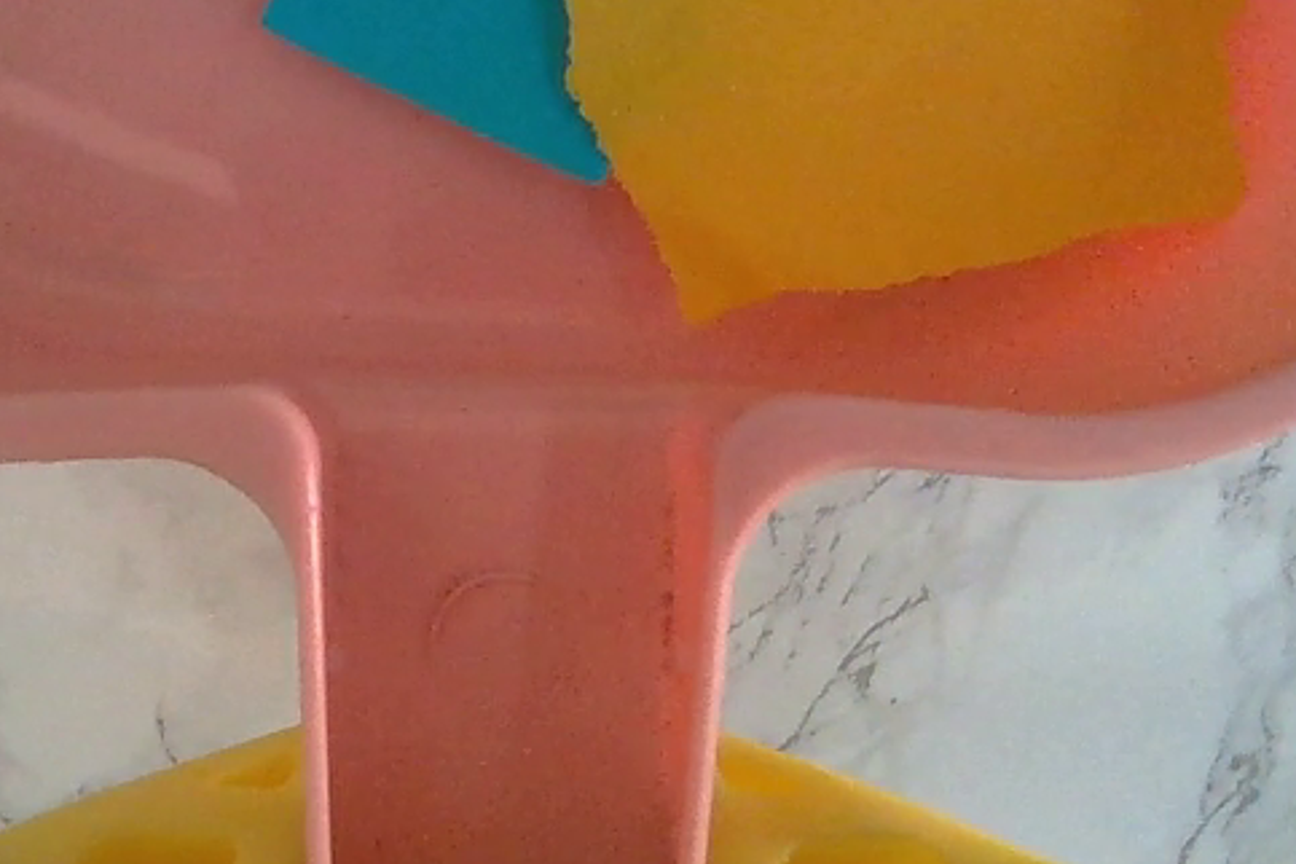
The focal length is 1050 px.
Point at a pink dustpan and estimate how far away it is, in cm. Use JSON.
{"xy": [44, 191], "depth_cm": 9.0}
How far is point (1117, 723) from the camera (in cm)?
13.0
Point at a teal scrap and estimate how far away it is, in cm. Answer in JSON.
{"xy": [436, 4], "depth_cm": 8.9}
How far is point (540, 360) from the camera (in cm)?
9.2
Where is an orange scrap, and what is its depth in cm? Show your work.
Position in the image: (932, 60)
Endpoints: (570, 67), (1227, 67)
Apparent size = 1227 - 570 = 657 px
Physical size ≈ 5.2 cm
Depth = focal length · physical size / apparent size = 1050 · 5.2 / 657 = 8.3 cm
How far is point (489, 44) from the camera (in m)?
0.090
